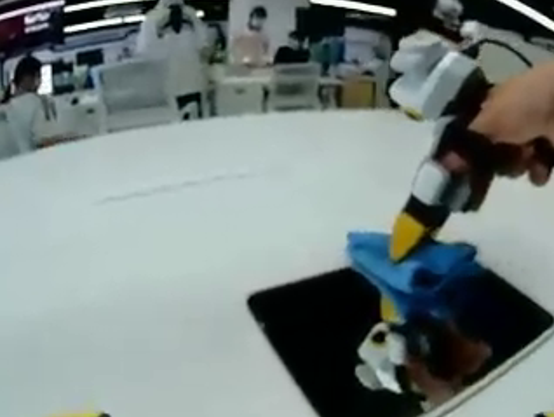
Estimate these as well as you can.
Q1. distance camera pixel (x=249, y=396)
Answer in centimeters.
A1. 20.9 centimeters.

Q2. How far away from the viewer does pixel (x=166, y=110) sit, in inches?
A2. 85.0 inches.

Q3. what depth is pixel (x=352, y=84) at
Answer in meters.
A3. 4.104 meters.

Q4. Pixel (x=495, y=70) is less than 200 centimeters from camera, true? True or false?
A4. True.

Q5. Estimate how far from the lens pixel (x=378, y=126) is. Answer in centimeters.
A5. 105.9 centimeters.

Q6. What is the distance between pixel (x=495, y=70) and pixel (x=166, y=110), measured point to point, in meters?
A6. 1.802 meters.

